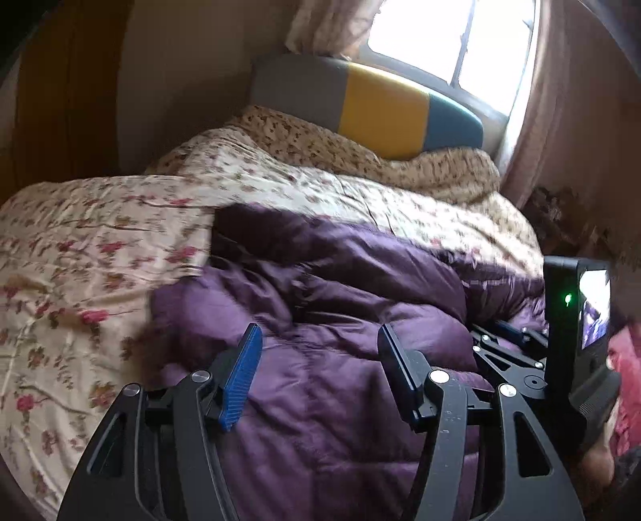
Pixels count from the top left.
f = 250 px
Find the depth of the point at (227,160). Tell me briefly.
Close to 0.539 m.
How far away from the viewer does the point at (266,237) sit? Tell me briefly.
Close to 0.181 m.
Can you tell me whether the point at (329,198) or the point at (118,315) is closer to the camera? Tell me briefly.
The point at (118,315).
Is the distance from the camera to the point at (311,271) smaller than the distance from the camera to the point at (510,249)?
Yes.
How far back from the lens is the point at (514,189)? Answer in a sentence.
It's 1.116 m away.
